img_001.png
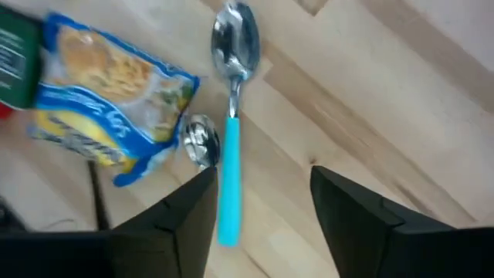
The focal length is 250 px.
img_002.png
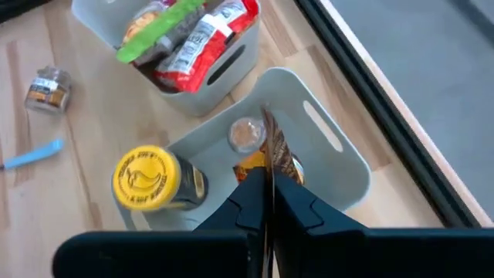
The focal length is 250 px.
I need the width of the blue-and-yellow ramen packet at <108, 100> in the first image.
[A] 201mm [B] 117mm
B
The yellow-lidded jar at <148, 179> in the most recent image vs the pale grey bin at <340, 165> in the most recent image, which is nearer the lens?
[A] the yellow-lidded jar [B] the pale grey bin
A
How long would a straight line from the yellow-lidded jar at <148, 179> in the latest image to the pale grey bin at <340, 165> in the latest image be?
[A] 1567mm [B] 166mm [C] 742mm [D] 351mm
B
